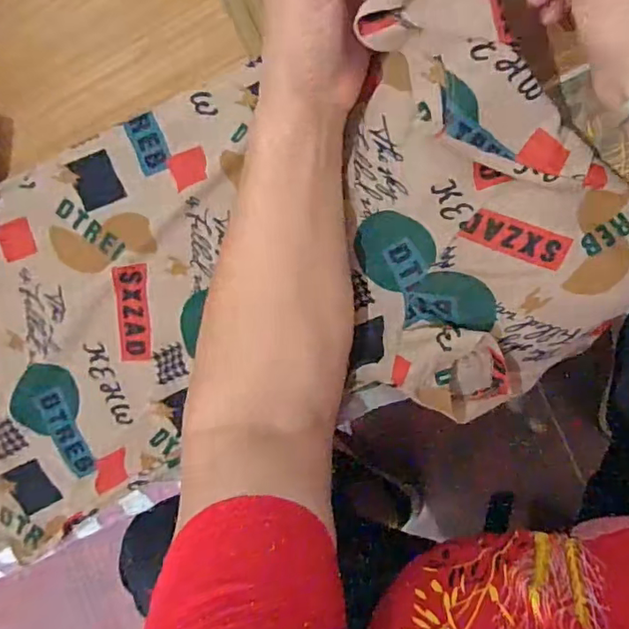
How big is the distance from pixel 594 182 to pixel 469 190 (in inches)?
3.04

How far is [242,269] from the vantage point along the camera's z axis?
334 mm

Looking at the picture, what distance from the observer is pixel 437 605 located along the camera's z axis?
0.272 meters

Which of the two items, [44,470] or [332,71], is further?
[44,470]

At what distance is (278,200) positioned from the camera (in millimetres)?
322

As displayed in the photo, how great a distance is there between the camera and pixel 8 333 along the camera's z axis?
0.453m

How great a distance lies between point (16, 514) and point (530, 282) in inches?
16.55

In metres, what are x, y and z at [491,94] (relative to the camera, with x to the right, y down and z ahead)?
(0.104, -0.128, 0.300)

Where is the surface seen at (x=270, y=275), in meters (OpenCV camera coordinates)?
(-0.022, -0.024, 0.332)

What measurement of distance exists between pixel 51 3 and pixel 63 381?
0.271 m

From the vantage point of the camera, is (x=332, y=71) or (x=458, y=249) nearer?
(x=332, y=71)

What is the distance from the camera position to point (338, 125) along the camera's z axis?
0.325 meters

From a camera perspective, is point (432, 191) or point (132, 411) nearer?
point (432, 191)

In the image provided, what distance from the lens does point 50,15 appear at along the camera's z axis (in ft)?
1.404

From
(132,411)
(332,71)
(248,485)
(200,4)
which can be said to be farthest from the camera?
(132,411)

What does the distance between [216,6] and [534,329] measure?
0.307 metres

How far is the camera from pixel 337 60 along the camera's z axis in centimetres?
29.7

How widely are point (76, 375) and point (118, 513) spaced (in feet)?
0.385

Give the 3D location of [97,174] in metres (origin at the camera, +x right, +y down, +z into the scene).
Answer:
(-0.148, -0.100, 0.421)

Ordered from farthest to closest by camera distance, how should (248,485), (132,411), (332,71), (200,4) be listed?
(132,411) > (200,4) > (248,485) > (332,71)

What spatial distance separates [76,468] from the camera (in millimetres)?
449

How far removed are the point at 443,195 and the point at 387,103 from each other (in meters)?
0.064

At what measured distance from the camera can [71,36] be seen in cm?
42.4
